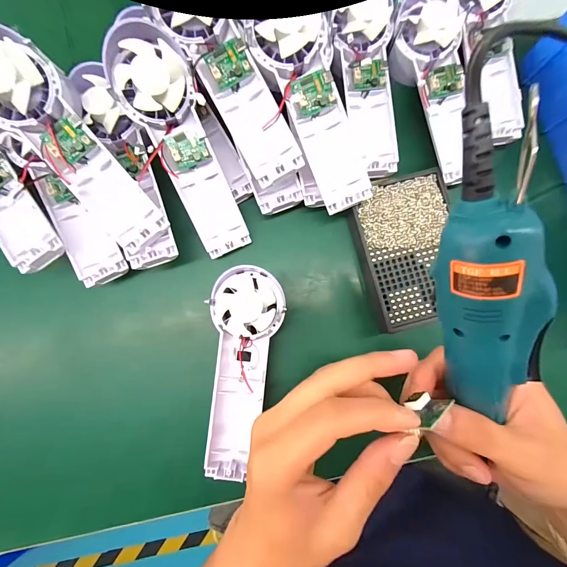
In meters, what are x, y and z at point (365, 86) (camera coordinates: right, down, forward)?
(0.076, -0.184, 0.272)

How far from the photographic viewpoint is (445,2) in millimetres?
259

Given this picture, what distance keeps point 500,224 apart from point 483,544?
0.287m

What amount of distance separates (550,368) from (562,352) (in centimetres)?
4.6

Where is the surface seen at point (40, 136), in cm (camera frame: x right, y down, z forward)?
(-18.6, -11.3, 22.4)

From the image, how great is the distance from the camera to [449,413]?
0.169m

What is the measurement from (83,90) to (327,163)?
8.59 inches

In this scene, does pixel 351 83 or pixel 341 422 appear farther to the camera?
pixel 351 83

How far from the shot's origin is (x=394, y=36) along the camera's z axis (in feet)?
0.896

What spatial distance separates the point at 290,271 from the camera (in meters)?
0.291

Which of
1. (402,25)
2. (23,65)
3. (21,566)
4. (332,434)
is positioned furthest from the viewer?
(21,566)

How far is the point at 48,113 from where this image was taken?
0.224 metres

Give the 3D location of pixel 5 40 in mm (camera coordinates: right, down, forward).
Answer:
(-188, -164, 197)

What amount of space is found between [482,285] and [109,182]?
286mm

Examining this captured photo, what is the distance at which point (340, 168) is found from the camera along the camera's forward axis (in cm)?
25.6

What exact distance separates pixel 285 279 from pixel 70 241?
0.200 m

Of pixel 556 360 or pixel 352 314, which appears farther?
pixel 556 360

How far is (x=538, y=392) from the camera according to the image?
0.181m

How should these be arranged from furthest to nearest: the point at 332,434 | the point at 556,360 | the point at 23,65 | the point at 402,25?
the point at 556,360
the point at 402,25
the point at 23,65
the point at 332,434

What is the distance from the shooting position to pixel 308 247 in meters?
0.293

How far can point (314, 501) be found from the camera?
6.03 inches

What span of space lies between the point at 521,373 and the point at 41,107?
0.364m

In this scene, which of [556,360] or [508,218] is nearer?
[508,218]
